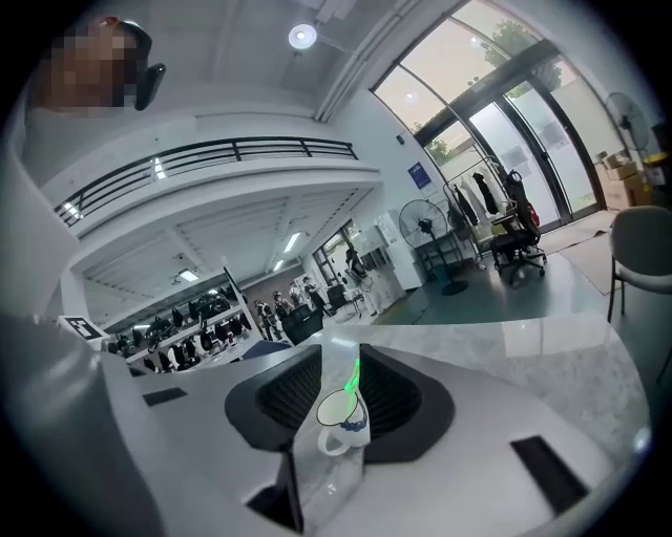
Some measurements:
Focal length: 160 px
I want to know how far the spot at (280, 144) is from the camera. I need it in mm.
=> 2372 mm.
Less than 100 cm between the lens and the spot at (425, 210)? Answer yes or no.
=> No.
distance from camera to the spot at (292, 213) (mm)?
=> 3025 mm.
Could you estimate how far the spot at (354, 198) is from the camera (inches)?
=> 151.6 in.
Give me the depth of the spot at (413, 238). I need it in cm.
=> 247.0 cm.
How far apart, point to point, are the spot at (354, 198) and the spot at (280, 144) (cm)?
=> 213.1 cm.
